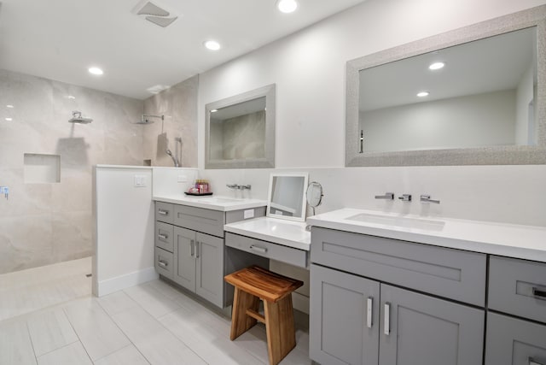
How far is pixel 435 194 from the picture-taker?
57.2 inches

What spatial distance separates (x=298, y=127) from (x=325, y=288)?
1276 millimetres

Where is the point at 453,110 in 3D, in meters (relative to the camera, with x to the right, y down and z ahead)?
(1.05, -0.42, 1.41)

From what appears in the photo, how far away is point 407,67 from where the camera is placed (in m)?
1.57

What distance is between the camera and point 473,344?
93 cm

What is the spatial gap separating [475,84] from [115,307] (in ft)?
9.91

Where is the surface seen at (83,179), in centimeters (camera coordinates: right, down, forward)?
(-259, -3, 330)

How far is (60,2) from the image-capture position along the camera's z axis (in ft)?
5.69

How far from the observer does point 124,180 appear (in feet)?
7.79

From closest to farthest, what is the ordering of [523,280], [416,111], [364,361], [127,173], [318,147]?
[523,280] → [364,361] → [416,111] → [318,147] → [127,173]

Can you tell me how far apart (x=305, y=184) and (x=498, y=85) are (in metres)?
1.28

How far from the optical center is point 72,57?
2531mm

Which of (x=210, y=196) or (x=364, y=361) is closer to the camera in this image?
(x=364, y=361)

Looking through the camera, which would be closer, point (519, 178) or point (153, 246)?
point (519, 178)

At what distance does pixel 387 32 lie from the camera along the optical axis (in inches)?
63.9

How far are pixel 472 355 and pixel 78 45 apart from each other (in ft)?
11.7

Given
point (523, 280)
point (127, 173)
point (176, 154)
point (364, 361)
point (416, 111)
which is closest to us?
point (523, 280)

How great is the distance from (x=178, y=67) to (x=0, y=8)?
1367 mm

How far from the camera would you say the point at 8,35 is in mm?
2131

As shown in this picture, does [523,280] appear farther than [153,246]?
No

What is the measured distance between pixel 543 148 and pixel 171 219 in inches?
105

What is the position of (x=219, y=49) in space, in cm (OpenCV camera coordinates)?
(-53, -131, 239)

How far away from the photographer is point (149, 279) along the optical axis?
2.55 m
